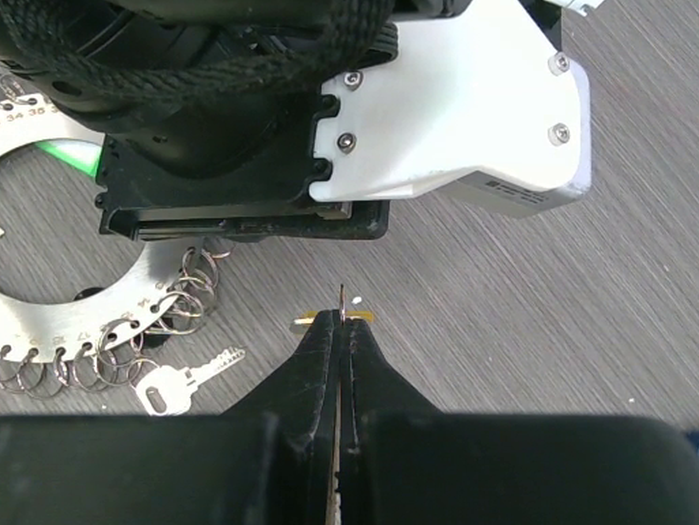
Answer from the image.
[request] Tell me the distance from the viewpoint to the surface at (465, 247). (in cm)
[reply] 31.0 centimetres.
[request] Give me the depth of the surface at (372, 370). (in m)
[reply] 0.102 metres.
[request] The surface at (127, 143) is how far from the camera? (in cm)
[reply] 14.3 centimetres.
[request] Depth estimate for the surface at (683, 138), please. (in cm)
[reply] 36.9 centimetres.
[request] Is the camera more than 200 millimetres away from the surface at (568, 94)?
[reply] No.
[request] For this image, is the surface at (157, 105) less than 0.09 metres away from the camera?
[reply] No.
